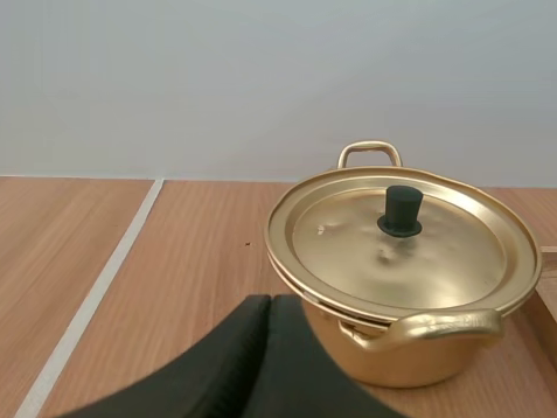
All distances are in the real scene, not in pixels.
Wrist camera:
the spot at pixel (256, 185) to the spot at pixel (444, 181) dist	218 mm.
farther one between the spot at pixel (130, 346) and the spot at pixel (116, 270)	The spot at pixel (116, 270).
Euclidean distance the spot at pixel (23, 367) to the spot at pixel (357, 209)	229 mm.
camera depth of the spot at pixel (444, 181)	335 mm.
